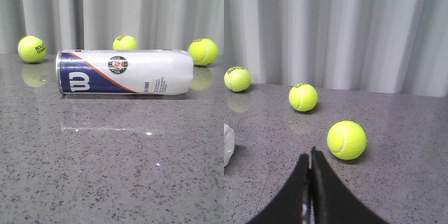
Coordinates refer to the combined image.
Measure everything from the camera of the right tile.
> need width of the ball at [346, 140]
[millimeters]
About 67 millimeters.
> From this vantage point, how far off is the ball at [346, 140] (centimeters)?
Its depth is about 36.7 centimeters.
